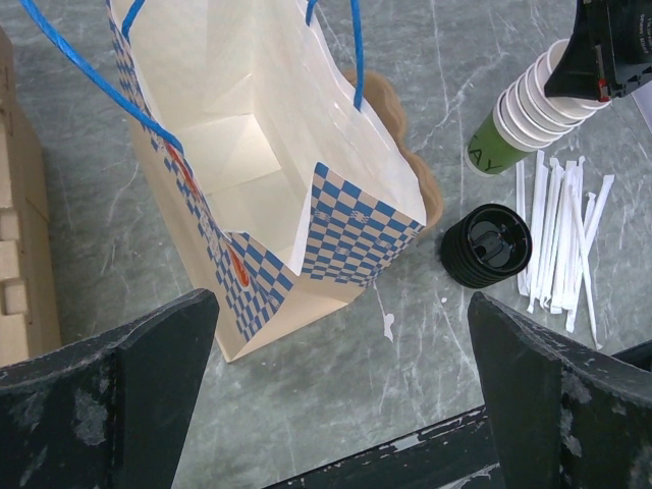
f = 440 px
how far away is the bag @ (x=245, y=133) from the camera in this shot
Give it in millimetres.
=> 561 millimeters.
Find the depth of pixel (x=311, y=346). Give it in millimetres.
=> 495 millimeters.
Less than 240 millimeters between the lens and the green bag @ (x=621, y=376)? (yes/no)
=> No green bag in view.
